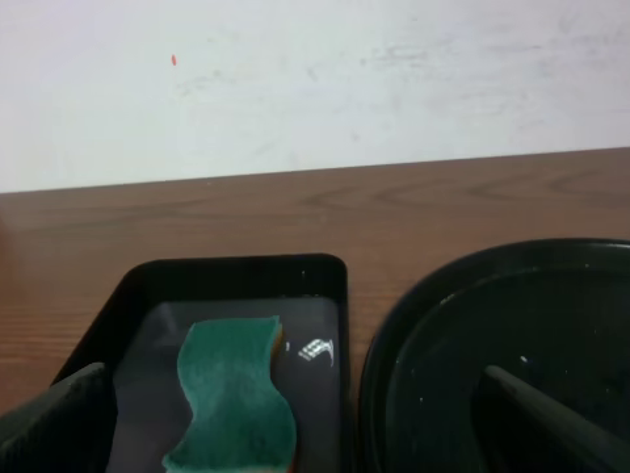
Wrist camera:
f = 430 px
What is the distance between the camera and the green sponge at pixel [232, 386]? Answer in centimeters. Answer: 26.0 cm
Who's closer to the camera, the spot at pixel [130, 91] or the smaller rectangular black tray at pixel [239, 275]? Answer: The smaller rectangular black tray at pixel [239, 275]
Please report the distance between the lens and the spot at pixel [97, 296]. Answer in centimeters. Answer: 39.8 cm
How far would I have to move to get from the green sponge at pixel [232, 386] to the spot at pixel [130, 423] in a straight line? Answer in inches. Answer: 3.1 in
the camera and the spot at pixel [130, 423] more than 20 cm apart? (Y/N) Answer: Y
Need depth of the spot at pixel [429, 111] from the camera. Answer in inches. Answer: 21.9 in
